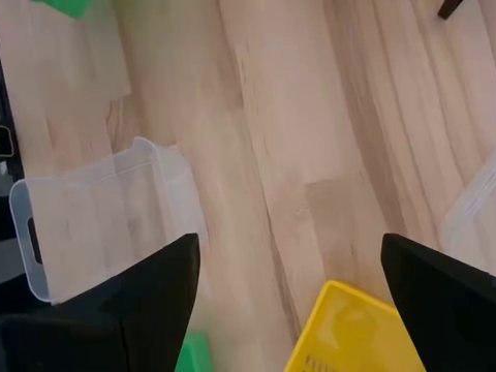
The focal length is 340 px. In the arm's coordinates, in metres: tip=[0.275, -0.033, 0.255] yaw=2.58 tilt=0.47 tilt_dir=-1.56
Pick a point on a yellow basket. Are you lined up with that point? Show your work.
Yellow basket: pixel (354, 340)
Where the gripper would land: (337, 213)
Offset right in the picture ~ 0.019 m
Offset up in the picture ~ -0.136 m
Picture right, in the arm's axes = (cos(yaw), sin(yaw)) = (cos(2.58), sin(2.58)) = (-0.846, 0.533)
Picture up, in the arm's axes = (-sin(yaw), cos(yaw)) = (-0.533, -0.846)
Move = offset right * picture right + offset up * picture up = 0.019 * (-0.846, 0.533) + (-0.136) * (-0.533, -0.846) = (0.056, 0.125) m
Target = tip + move = (0.275, -0.033) + (0.056, 0.125) = (0.331, 0.092) m
Distance to move = sqrt(0.056**2 + 0.125**2) = 0.137 m
Lined up (within 0.02 m)? 0.137 >= 0.02, so no
